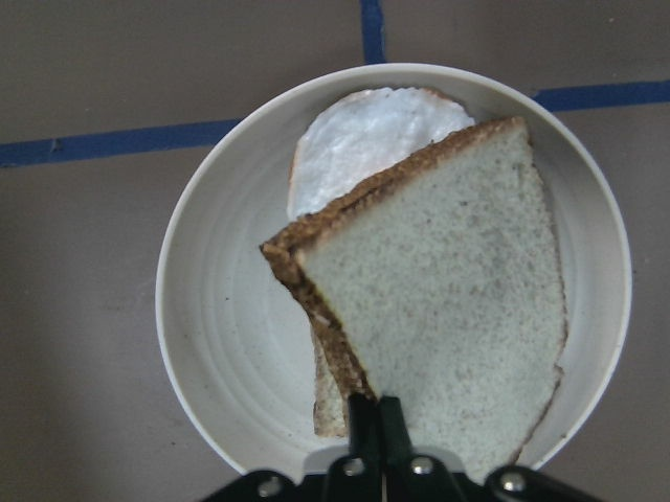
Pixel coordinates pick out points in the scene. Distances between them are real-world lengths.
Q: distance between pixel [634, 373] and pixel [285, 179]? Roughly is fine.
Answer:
The distance is about 199 millimeters.
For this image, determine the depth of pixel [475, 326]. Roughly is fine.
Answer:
Roughly 174 millimeters.
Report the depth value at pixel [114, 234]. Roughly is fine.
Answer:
Depth: 216 millimeters.
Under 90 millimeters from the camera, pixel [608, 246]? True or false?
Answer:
false
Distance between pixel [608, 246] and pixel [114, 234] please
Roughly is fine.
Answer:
My estimate is 213 millimeters.
